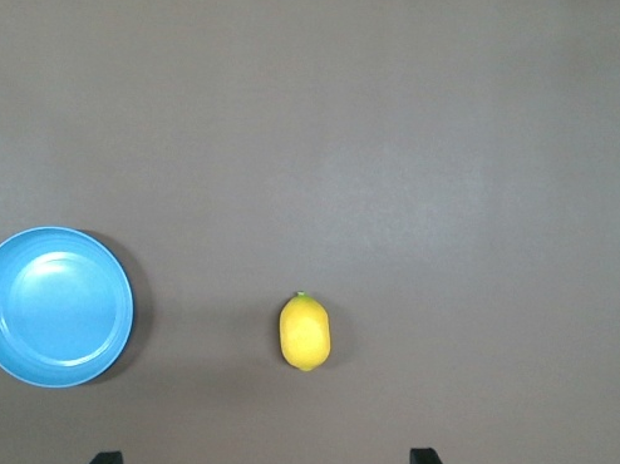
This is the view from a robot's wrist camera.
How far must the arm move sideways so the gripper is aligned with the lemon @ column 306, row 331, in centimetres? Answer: Right by 2.1 cm.
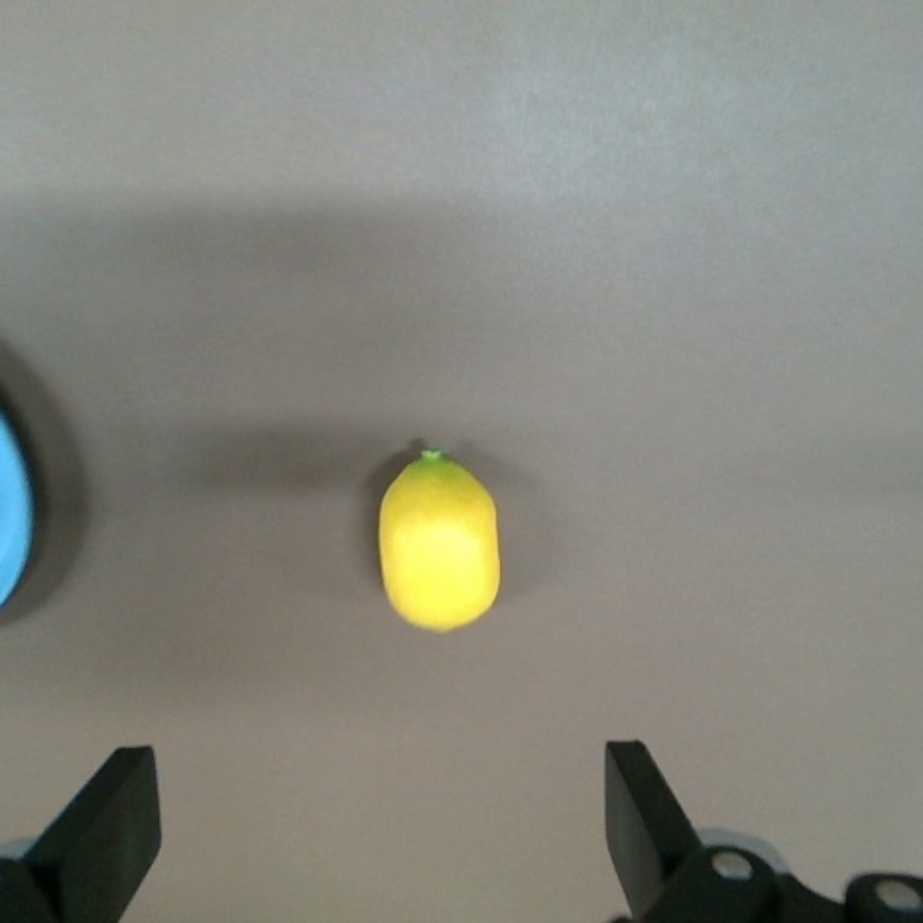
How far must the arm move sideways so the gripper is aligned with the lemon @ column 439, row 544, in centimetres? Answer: Right by 1.5 cm.
